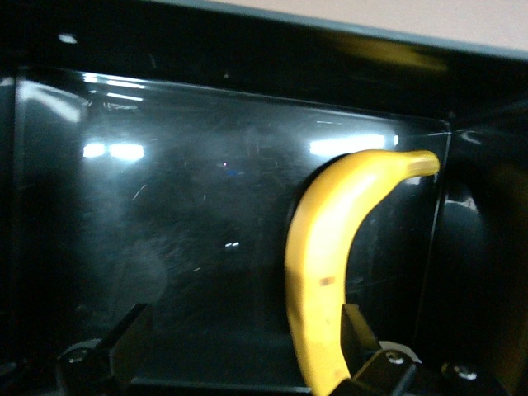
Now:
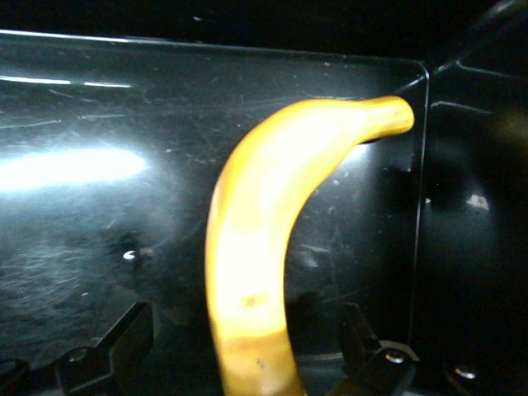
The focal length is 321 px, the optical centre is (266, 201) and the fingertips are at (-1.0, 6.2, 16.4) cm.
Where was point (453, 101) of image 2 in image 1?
[467, 154]
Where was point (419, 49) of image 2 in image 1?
[448, 117]
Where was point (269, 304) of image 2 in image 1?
[336, 284]
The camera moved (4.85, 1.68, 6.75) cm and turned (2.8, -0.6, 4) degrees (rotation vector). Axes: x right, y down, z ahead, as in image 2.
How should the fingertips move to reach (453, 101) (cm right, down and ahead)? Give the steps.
In image 1: (467, 154)
Lens distortion: small
Corrected for the turn = (467, 154) rotated by (-2.8, 0.6, -4) degrees = (467, 156)
Disparity in y = 156 − 101 = 55 px
Pixels from centre = 156 − 201 = -45 px
Depth = (focal length × move down − pixels from centre × move ahead) / disparity = (321 × 1.68 − (-45) × 6.75) / 55 = (539.28 − (-303.75)) / 55 = 843.03 / 55 = 15.3 cm
Right of the camera ≈ 9.0 cm
Down from the camera ≈ -4.9 cm
From the fingertips = (right, down, depth) − fingertips = (9.0, -4.9, 15.3) − (-1.0, 6.2, 16.4) = (10.0, -11.1, -1.1) cm
Would closing now pinch that exact spot? no
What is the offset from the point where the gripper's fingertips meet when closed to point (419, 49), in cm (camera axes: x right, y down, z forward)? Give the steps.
In image 1: (448, 117)
Lens distortion: small
Corrected for the turn = (448, 117) rotated by (-2.8, 0.6, -4) degrees = (444, 121)
Disparity in y = 121 − 49 = 72 px
Pixels from centre = 121 − 201 = -80 px
Depth = (focal length × move down − pixels from centre × move ahead) / disparity = (321 × 1.68 − (-80) × 6.75) / 72 = (539.28 − (-540)) / 72 = 1079.28 / 72 = 15.0 cm
Right of the camera = (x − centre x) × depth / focal length = (419 − 266) × 15.0 / 321 = 7.1 cm
Down from the camera = (y − centre y) × depth / focal length = (49 − 201) × 15.0 / 321 = -7.1 cm
From the fingertips = (right, down, depth) − fingertips = (7.1, -7.1, 15.0) − (-1.0, 6.2, 16.4) = (8.1, -13.3, -1.4) cm
Would closing now pinch that exact spot? no
